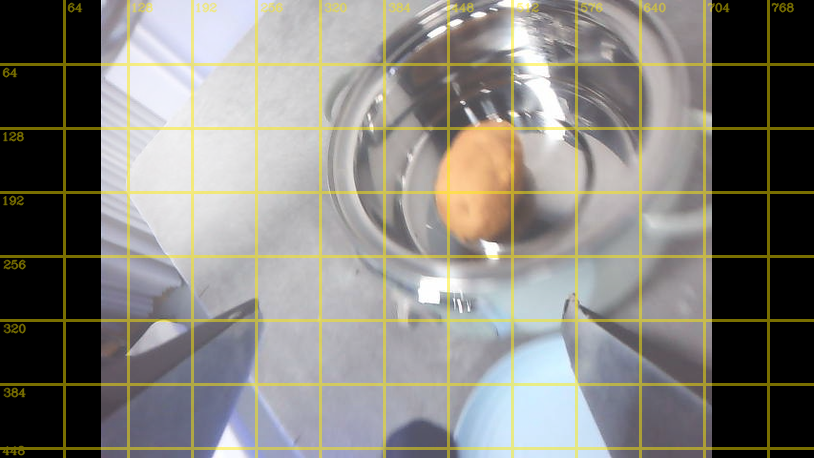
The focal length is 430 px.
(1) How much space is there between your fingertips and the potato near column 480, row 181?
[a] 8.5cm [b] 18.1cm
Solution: b
